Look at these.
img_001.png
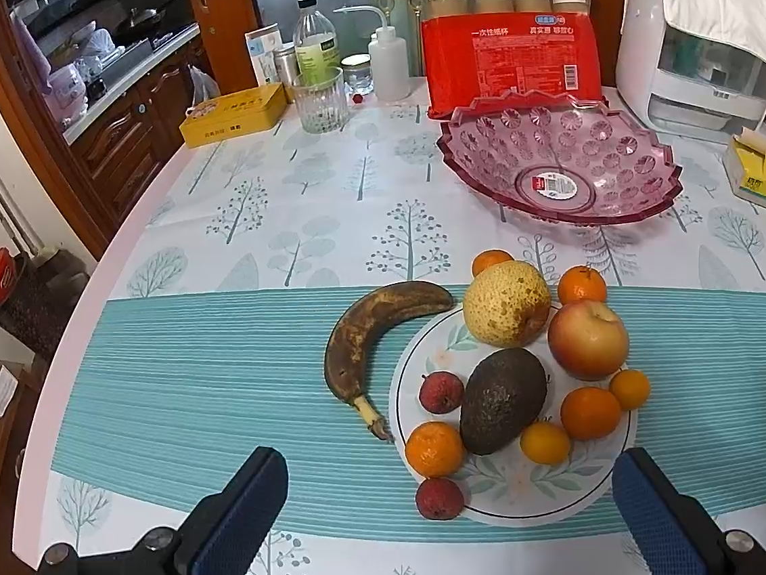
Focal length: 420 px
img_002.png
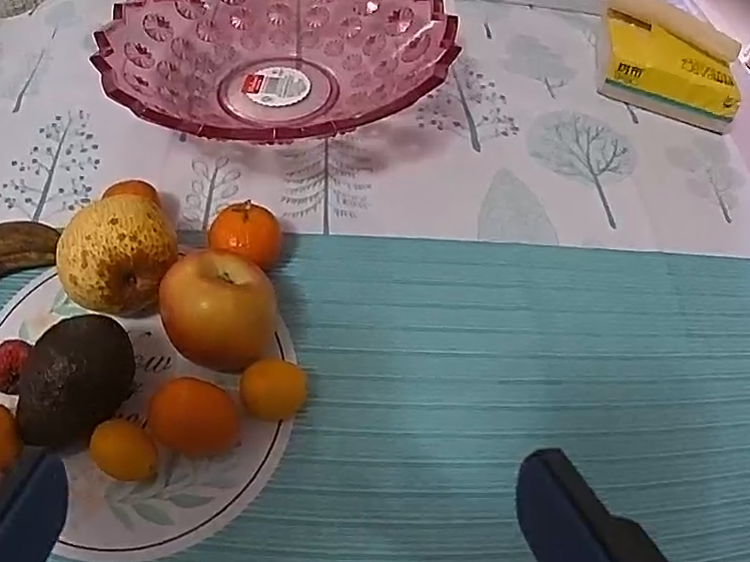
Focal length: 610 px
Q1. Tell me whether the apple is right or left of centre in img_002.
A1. Left.

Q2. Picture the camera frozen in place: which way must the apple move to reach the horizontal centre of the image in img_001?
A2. Left.

